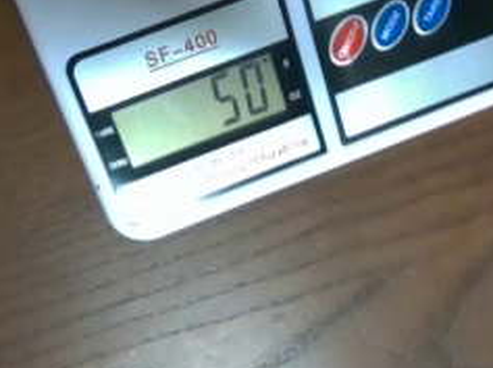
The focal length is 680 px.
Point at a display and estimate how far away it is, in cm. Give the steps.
Pixel: (219, 102)
Opposite edges: (121, 140), (278, 81)
Apparent size = sqrt((278 - 121)^2 + (140 - 81)^2) = 168 px
Physical size ≈ 5.2 cm
Distance = focal length * physical size / apparent size = 680 * 5.2 / 168 = 21.0 cm
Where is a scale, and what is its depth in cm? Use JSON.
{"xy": [265, 48], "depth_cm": 20.5}
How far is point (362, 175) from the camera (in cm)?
24.0
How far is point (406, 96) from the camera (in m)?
0.219
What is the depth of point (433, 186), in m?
0.245
